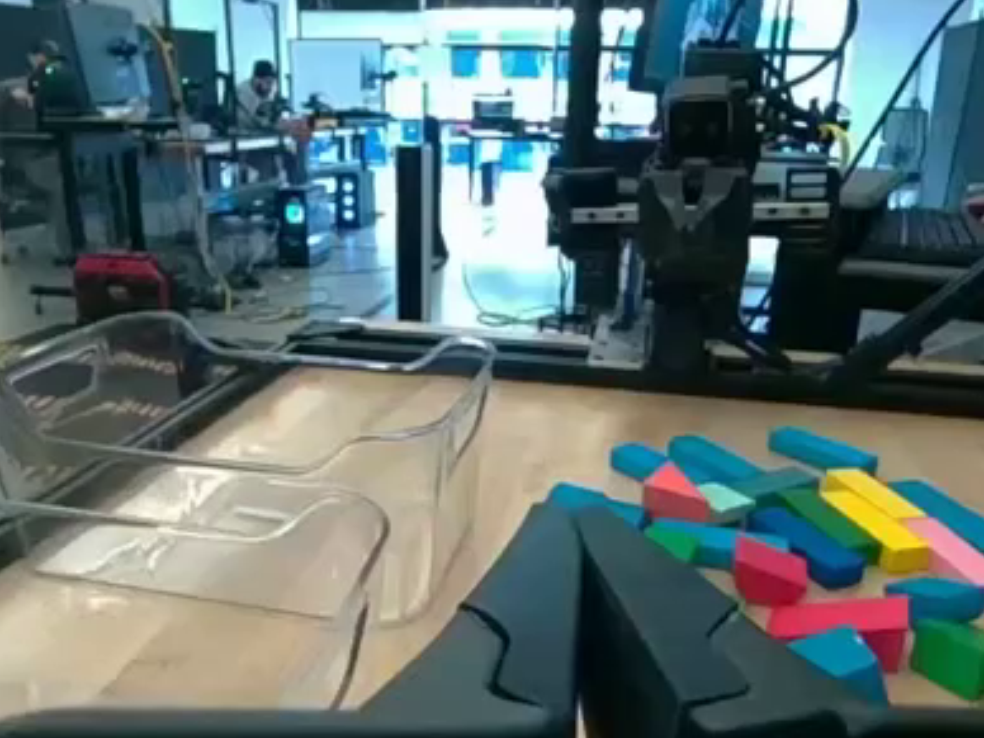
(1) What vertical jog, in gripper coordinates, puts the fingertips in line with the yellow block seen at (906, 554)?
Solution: Down by 6.6 inches
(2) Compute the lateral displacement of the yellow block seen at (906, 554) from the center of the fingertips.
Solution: Right by 8.5 inches
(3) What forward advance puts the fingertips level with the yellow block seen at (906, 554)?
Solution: Roughly 11.7 inches
